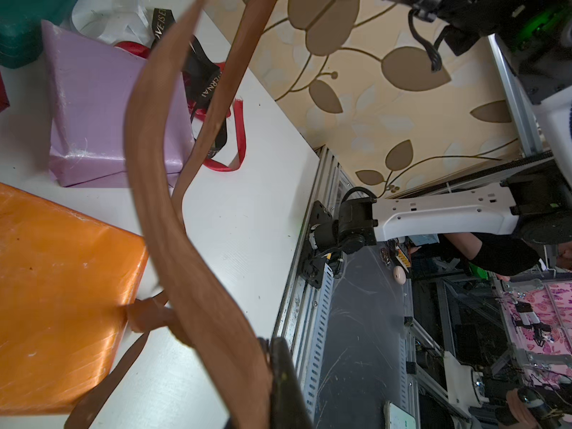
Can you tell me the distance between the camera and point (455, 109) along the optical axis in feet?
1.969

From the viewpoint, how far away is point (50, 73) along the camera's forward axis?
0.691 ft

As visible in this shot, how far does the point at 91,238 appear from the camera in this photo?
196 millimetres

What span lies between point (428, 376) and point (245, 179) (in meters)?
0.795

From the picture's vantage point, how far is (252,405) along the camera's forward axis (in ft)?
0.202

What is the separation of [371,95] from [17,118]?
0.659 meters

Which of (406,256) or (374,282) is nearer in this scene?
(374,282)

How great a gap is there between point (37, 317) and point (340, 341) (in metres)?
0.506

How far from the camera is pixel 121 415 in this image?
0.775ft

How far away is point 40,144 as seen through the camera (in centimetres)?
24.4

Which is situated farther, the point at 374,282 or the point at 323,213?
the point at 374,282

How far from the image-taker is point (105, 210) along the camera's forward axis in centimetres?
27.2

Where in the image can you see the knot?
(147,314)

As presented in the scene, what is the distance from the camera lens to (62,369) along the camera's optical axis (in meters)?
0.164

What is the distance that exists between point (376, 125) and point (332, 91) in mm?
149

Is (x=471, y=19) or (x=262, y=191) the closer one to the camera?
(x=471, y=19)

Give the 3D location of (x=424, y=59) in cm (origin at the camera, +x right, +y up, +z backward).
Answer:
(30.2, 31.8, -54.6)

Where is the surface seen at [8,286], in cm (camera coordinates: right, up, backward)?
(-19.4, -4.7, -15.5)
